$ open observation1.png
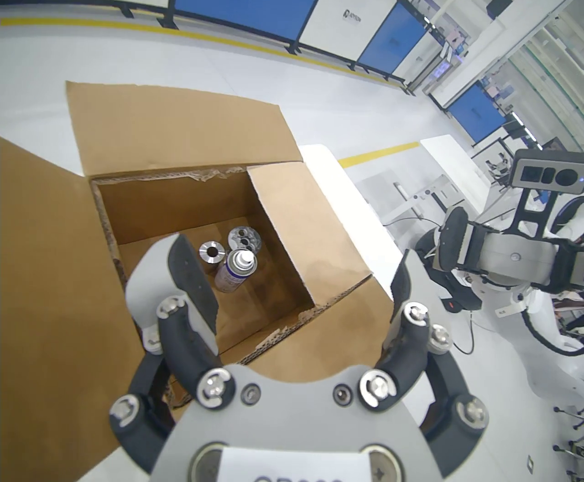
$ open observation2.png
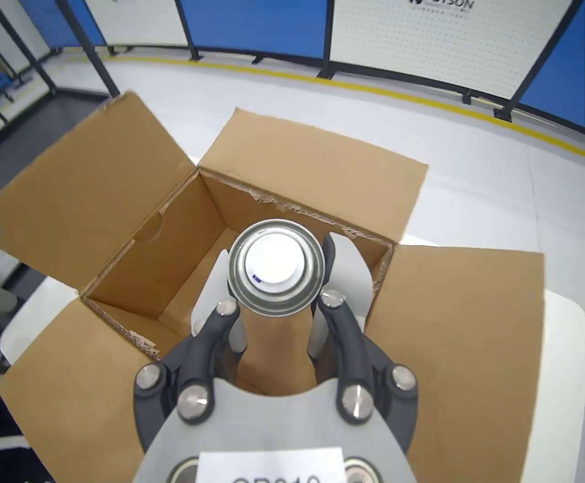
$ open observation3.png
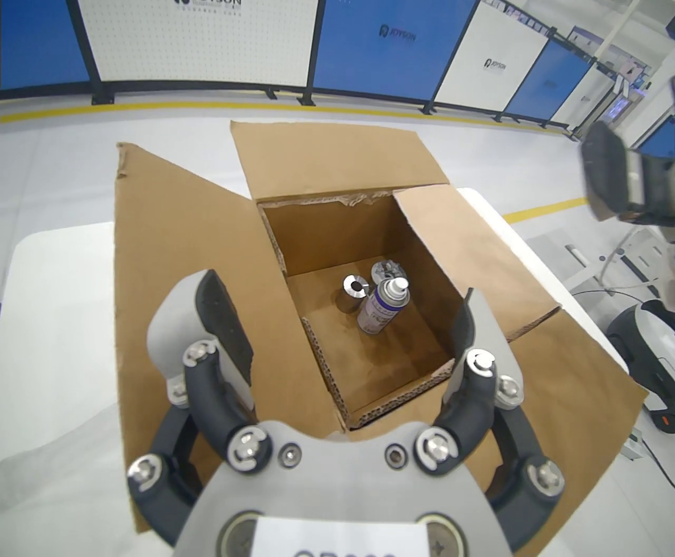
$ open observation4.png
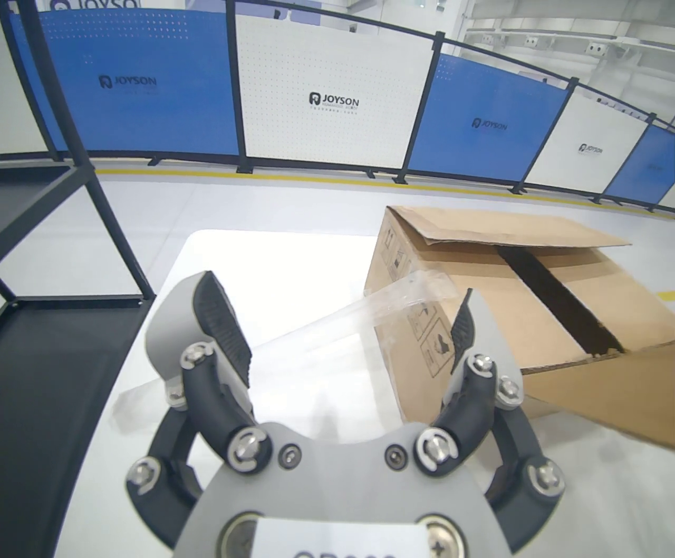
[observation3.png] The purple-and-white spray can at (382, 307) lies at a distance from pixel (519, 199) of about 265.9 cm.
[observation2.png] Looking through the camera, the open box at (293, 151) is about 31.6 cm away.
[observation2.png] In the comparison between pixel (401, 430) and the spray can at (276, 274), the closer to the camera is pixel (401, 430).
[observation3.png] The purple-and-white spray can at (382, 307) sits 32.1 cm from the camera.
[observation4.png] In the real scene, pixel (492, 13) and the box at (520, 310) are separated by 434.0 cm, point to point.
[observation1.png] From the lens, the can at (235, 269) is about 30.6 cm away.
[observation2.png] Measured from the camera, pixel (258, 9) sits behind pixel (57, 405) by 156.8 cm.
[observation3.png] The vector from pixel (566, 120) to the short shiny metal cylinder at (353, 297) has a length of 653.3 cm.
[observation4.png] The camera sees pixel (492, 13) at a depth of 268.1 cm.
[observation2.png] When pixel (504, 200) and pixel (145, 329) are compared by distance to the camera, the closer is pixel (145, 329).
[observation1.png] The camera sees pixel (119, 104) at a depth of 24.1 cm.
